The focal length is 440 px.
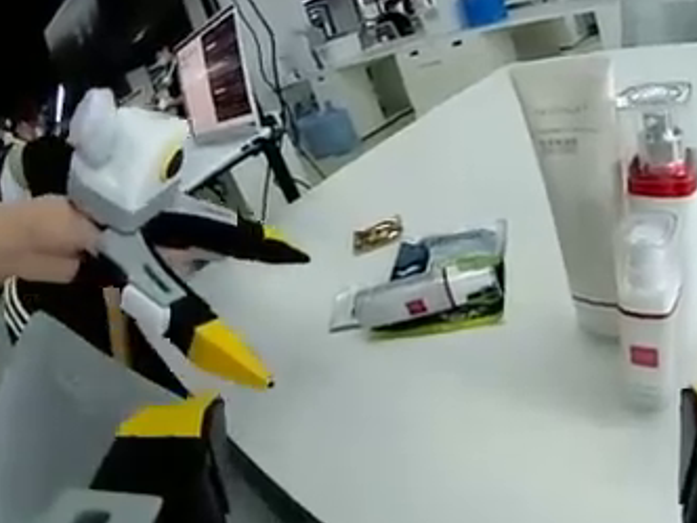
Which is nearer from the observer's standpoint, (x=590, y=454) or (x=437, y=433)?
(x=590, y=454)

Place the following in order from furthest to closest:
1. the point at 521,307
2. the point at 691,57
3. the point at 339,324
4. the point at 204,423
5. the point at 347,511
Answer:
1. the point at 691,57
2. the point at 339,324
3. the point at 521,307
4. the point at 347,511
5. the point at 204,423

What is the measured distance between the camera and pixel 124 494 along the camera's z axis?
0.073m

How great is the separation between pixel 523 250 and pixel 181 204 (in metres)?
0.296

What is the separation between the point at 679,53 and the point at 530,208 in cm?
69.0

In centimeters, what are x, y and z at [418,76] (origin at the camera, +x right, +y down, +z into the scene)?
(47.4, -132.9, 296.4)

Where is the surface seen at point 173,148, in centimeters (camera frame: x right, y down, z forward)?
(-11.4, -6.6, 25.9)

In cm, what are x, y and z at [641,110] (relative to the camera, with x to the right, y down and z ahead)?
(13.3, -6.8, 16.2)

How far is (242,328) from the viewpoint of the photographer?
48.8 cm

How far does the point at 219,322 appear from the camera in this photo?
9.45 inches

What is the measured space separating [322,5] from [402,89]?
2446 millimetres

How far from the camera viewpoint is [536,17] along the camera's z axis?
2157 mm

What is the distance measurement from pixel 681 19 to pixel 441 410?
1217mm

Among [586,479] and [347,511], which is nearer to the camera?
[586,479]

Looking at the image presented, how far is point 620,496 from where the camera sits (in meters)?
0.171

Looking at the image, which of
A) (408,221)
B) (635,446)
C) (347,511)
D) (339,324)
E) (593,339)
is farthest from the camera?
(408,221)

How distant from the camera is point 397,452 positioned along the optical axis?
0.268 m

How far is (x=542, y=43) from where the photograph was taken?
285.8cm

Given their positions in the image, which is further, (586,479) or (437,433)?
(437,433)

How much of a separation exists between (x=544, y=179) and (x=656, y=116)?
0.078 meters

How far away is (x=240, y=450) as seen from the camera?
331 millimetres

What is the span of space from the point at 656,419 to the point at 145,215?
0.328 m

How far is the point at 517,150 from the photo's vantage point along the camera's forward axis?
58.6cm
